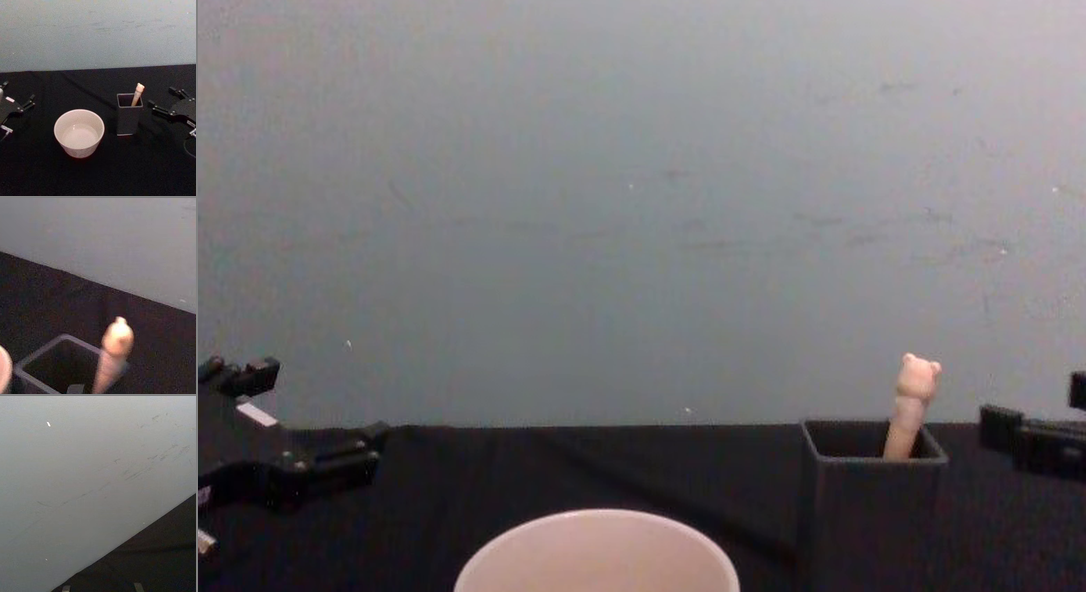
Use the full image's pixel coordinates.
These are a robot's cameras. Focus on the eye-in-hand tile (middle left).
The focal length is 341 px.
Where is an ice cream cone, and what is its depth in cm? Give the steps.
Location: (112, 357)
Opposite edges: (99, 360), (126, 365)
Apparent span = √((126 − 99)² + (365 − 360)²) = 27 px
Actual span ≈ 1.8 cm
Distance from the camera = focal length × actual span ÷ apparent span = 341 × 1.8 ÷ 27 = 22.7 cm
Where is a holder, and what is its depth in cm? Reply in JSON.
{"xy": [55, 365], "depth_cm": 26.1}
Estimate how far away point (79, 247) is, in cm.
61.9
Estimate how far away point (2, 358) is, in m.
0.33
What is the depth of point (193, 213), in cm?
46.8
